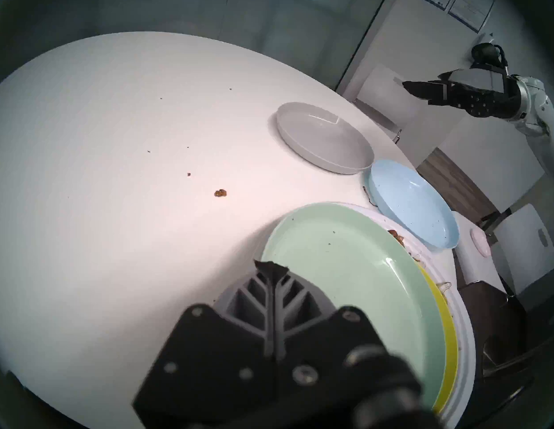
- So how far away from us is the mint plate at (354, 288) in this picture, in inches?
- 7.4 in
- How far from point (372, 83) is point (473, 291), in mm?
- 1486 mm
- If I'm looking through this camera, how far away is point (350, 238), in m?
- 0.213 m
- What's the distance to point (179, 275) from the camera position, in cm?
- 16.1 cm
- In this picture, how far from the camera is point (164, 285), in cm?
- 15.3 cm
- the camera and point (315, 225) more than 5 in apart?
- yes
